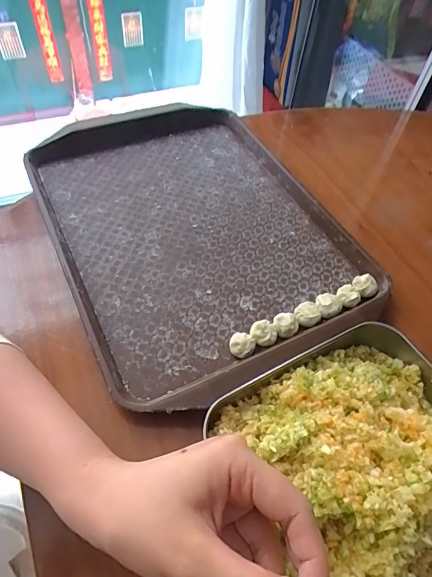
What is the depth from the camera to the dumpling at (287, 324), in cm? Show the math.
Edges: (286, 312), (286, 338)
Real span across the line of sight ≈ 2.5 cm
Apparent span = 338 − 312 = 26 px
Focal length ≈ 390 px
Distance from the camera = focal length × real span / apparent span = 390 × 2.5 / 26 = 37.5 cm
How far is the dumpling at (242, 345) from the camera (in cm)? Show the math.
Edges: (228, 345), (256, 345)
Real span across the line of sight ≈ 2.5 cm
Apparent span = 256 − 228 = 28 px
Distance from the camera = focal length × real span / apparent span = 390 × 2.5 / 28 = 34.8 cm
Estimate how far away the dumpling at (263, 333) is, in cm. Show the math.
Edges: (249, 333), (277, 333)
Real span across the line of sight ≈ 2.6 cm
Apparent span = 277 − 249 = 28 px
Distance from the camera = focal length × real span / apparent span = 390 × 2.6 / 28 = 36.2 cm
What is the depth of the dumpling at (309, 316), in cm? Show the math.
Edges: (302, 303), (313, 326)
Real span across the line of sight ≈ 2.5 cm
Apparent span = √((313 − 302)² + (326 − 303)²) = 25 px
Distance from the camera = focal length × real span / apparent span = 390 × 2.5 / 25 = 39.0 cm
